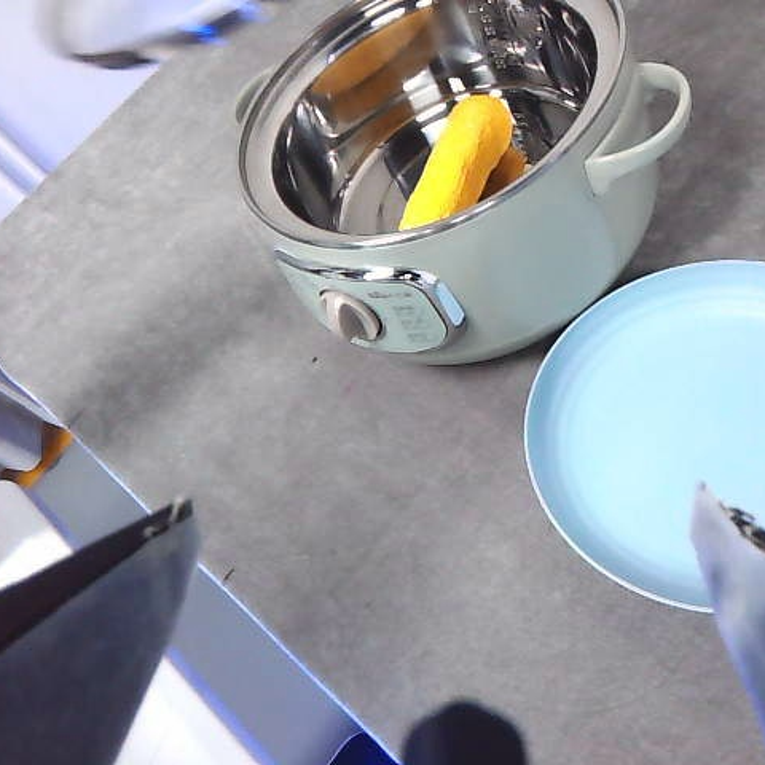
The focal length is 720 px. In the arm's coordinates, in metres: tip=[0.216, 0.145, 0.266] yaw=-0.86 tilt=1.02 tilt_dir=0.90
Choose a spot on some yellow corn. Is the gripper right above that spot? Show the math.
Yellow corn: at (464, 152)
Going straight down, the gripper lands at: (609, 745)
Error right in the picture ≈ -0.037 m
Error up in the picture ≈ 0.320 m
Picture right, in the arm's axes = (cos(yaw), sin(yaw)) = (cos(-0.86), sin(-0.86)) = (0.652, -0.758)
Picture up, in the arm's axes = (-sin(yaw), cos(yaw)) = (0.758, 0.652)
Move = error right · picture right + error up · picture up = -0.037 · (0.652, -0.758) + 0.320 · (0.758, 0.652) = (0.218, 0.237) m
New position = tip + move = (0.216, 0.145) + (0.218, 0.237) = (0.434, 0.382) m
Length of the move = √(0.218² + 0.237²) = 0.322 m
Lined up (within 0.02 m)? 0.322 ≥ 0.02, so no
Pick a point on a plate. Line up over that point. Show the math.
Plate: at (735, 421)
Going straight down, the gripper lands at: (609, 745)
Error right in the picture ≈ 0.087 m
Error up in the picture ≈ 0.149 m
Picture right, in the arm's axes = (cos(yaw), sin(yaw)) = (cos(-0.86), sin(-0.86)) = (0.652, -0.758)
Picture up, in the arm's axes = (-sin(yaw), cos(yaw)) = (0.758, 0.652)
Move = error right · picture right + error up · picture up = 0.087 · (0.652, -0.758) + 0.149 · (0.758, 0.652) = (0.170, 0.031) m
New position = tip + move = (0.216, 0.145) + (0.170, 0.031) = (0.386, 0.176) m
Length of the move = √(0.170² + 0.031²) = 0.173 m
Lined up already (within 0.02 m)? 0.173 ≥ 0.02, so no
